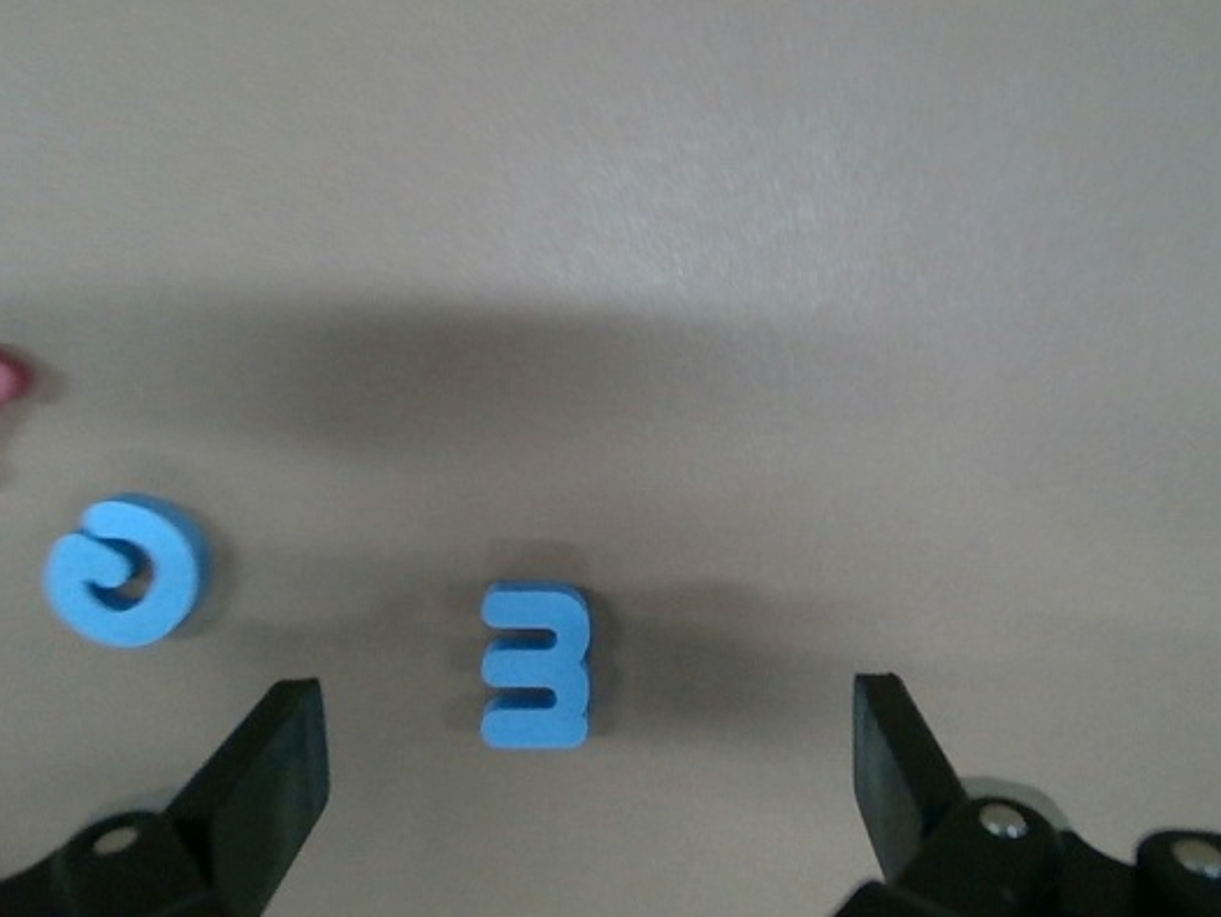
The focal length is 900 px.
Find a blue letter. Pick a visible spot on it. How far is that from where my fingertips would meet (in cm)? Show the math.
Where the fingertips would meet: pixel (590, 690), depth ≈ 16.4 cm
Blue letter: pixel (539, 713), depth ≈ 19.8 cm
Ahead = object depth - fingertip depth = 19.8 - 16.4 = 3.4 cm
Right of the fingertips ≈ -1.4 cm
Down from the fingertips ≈ 1.8 cm
Straight-line distance = √(ahead² + right² + down²) = √(3.4² + (-1.4)² + 1.8²) = 4.1 cm
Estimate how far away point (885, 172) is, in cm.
20.2
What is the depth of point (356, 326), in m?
0.198
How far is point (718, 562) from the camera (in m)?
0.207
